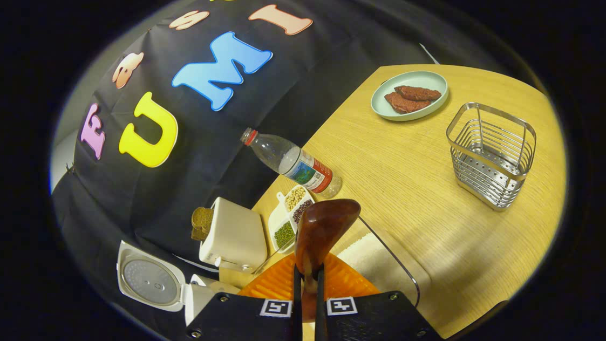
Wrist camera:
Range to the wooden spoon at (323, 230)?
8.1 centimetres
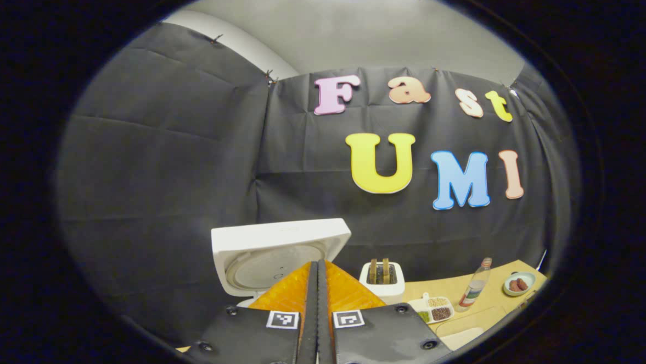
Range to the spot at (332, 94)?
96.0 centimetres
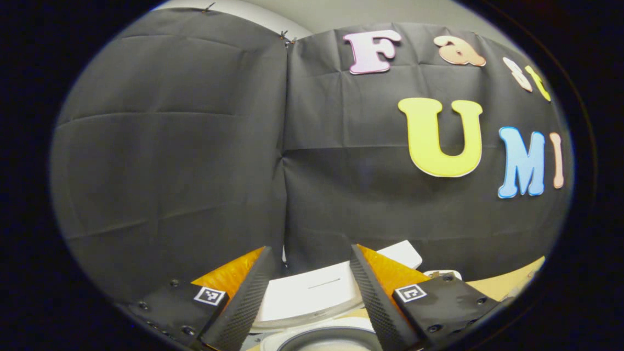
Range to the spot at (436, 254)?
49.7 centimetres
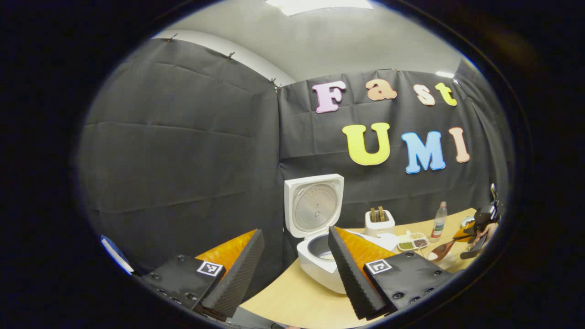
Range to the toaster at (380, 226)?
49.1 centimetres
